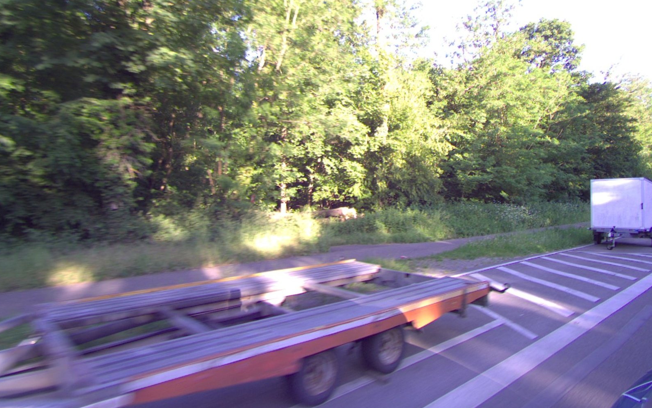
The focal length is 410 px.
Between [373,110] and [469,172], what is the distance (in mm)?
8176

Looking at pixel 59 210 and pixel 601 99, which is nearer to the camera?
pixel 59 210

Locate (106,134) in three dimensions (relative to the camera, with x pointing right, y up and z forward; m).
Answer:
(-5.20, 1.58, 9.35)

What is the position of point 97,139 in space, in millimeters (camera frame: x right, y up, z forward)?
(-5508, 1491, 9552)

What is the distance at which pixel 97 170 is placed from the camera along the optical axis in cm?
957

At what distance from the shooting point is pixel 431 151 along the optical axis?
2306 cm

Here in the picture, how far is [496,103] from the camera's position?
81.3ft

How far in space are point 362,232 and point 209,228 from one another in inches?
213

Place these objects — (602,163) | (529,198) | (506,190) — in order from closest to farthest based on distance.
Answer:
1. (529,198)
2. (506,190)
3. (602,163)

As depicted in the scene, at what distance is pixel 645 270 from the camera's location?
8.60 meters

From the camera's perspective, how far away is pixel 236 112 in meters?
10.8

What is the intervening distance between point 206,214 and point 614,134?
34.7m

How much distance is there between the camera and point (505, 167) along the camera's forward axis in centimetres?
2228

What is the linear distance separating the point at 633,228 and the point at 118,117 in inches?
585

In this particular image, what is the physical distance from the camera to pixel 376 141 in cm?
1921

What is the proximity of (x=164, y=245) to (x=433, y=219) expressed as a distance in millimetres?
10156

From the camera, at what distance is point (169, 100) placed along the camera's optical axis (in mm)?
12835

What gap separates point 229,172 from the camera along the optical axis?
1263cm

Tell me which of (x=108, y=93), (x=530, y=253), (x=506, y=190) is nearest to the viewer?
(x=108, y=93)

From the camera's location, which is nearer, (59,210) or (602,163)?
(59,210)

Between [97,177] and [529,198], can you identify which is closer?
[97,177]

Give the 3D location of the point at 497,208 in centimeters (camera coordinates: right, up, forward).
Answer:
(815, -21, 1975)

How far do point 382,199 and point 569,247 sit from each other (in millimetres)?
9261
